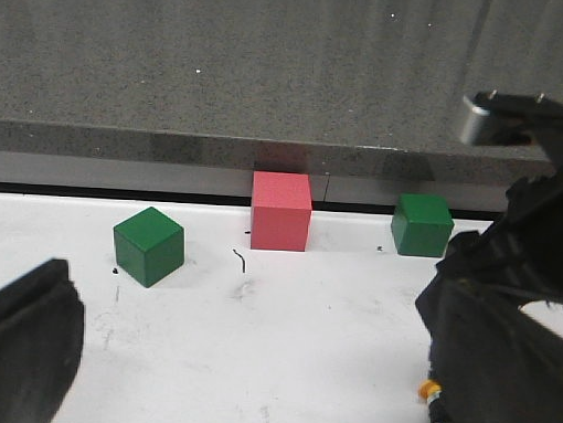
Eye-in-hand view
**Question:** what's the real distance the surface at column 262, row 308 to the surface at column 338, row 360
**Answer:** Approx. 85 millimetres

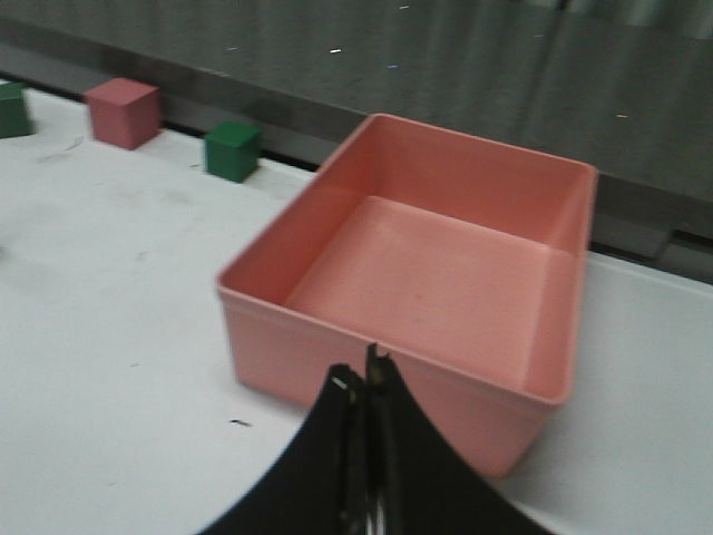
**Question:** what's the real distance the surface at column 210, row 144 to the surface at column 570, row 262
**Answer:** Approx. 408 millimetres

